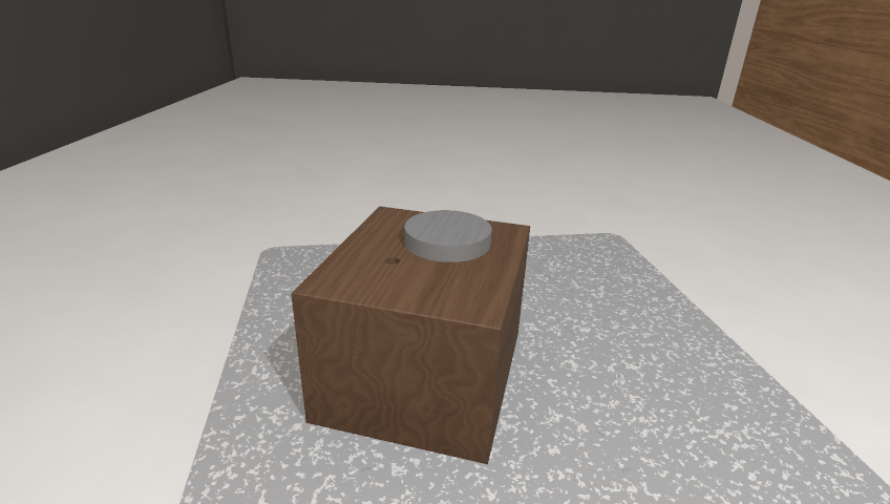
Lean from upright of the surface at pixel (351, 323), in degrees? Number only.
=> 0
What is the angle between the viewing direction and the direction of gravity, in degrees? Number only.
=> 63
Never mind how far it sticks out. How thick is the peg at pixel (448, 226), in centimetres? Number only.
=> 4
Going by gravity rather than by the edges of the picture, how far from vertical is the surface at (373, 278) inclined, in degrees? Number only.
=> 90
